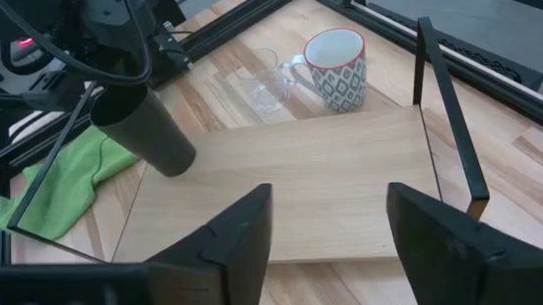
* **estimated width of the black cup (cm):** 6.8
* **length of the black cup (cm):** 14.3
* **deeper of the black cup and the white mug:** white mug
